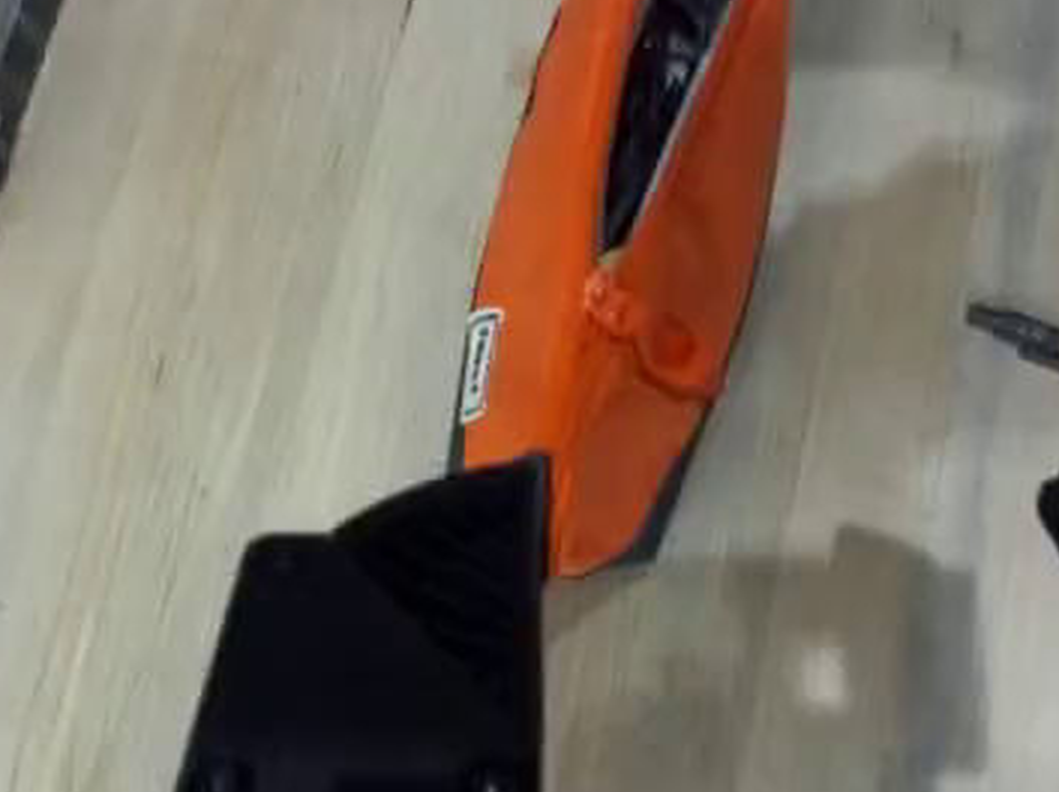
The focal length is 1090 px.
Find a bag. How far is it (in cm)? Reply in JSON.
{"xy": [652, 241], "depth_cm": 31.2}
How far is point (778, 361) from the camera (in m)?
0.400
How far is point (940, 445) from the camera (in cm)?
39.1
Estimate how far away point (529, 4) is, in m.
0.433
